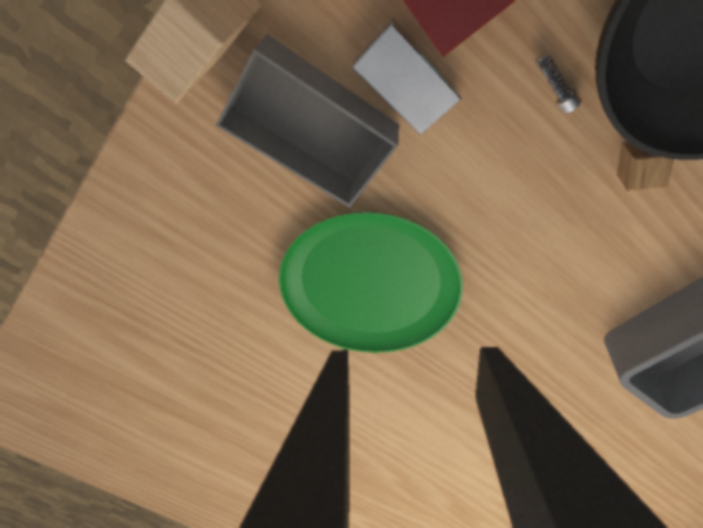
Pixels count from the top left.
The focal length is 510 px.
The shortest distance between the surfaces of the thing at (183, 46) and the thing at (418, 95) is 5.9cm.
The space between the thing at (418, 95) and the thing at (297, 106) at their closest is 0.9cm.
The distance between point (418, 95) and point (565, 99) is 8.4cm.
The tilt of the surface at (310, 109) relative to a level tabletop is 0°.
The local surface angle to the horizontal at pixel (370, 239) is 0°.
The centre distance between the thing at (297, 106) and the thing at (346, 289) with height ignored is 14.0cm.
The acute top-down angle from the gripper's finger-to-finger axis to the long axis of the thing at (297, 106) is 35°.
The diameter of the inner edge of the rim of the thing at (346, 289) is 13.7cm.
